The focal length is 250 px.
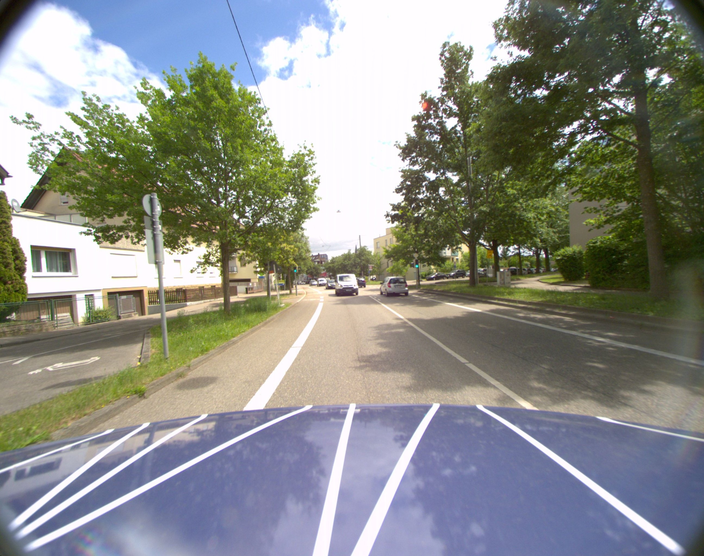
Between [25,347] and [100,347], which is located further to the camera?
[25,347]

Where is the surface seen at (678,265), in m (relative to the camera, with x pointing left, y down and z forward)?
(-13.52, -0.63, 10.28)

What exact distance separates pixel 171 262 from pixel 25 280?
34.5ft

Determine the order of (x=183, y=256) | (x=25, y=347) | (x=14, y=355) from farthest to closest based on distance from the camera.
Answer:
(x=183, y=256) → (x=25, y=347) → (x=14, y=355)

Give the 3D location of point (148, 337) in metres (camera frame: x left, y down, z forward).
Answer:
(6.90, 1.89, 8.31)

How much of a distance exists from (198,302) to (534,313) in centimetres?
2324

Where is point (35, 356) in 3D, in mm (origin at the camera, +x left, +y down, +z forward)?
(9539, 2257, 7422)

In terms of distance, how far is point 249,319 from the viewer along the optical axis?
30.1 ft

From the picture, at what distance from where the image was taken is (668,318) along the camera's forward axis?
20.1 ft

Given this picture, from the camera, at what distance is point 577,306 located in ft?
28.7

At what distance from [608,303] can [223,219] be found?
562 inches

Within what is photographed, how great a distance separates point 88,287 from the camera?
1499 centimetres

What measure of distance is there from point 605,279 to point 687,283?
167 inches

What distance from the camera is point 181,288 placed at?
22.9m

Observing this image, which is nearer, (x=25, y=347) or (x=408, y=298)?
(x=25, y=347)

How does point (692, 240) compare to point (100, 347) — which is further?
point (692, 240)

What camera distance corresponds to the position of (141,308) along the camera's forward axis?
61.2 feet

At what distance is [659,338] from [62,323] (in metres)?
22.4

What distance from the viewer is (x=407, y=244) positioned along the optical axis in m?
32.8

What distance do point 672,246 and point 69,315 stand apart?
97.7 feet

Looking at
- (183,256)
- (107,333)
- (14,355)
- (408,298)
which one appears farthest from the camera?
(183,256)

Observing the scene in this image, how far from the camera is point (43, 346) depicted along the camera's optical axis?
9.08 meters

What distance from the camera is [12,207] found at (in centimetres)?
1233
